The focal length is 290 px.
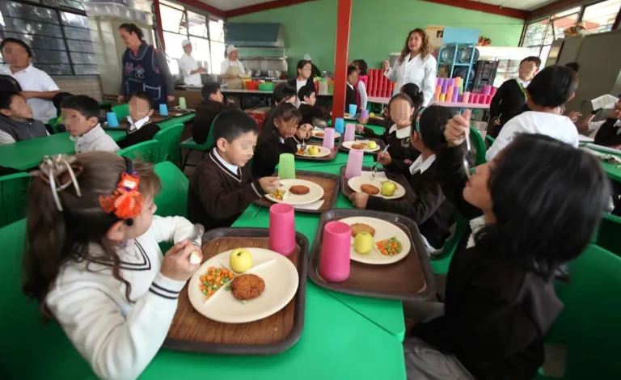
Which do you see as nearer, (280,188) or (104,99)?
(280,188)

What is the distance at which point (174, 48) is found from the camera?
21.9ft

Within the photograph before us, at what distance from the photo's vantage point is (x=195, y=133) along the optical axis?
3404mm

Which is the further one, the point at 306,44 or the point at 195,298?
the point at 306,44

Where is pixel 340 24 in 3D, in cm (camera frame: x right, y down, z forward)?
(26, -142, 252)

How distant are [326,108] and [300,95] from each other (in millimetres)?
635

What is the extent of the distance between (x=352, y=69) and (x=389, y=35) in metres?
4.44

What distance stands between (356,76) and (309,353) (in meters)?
3.91

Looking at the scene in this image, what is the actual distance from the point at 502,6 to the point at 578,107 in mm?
3750

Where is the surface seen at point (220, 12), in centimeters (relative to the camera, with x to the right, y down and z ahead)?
(-243, -478, 791)

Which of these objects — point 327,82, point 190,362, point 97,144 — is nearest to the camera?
point 190,362

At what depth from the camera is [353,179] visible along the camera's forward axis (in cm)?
159

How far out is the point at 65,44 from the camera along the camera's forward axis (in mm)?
4578

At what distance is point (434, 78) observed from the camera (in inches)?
137

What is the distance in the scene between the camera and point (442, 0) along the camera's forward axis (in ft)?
23.4

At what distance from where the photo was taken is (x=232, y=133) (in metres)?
1.42

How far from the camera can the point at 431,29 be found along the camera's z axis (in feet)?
19.4

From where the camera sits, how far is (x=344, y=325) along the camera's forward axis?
714mm

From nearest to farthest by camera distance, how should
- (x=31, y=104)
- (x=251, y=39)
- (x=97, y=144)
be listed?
1. (x=97, y=144)
2. (x=31, y=104)
3. (x=251, y=39)

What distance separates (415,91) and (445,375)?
8.52 ft

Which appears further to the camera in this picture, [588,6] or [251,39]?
[251,39]

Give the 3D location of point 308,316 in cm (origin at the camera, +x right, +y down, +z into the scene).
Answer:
(-1, 32, 73)

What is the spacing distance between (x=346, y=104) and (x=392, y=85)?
0.95 m
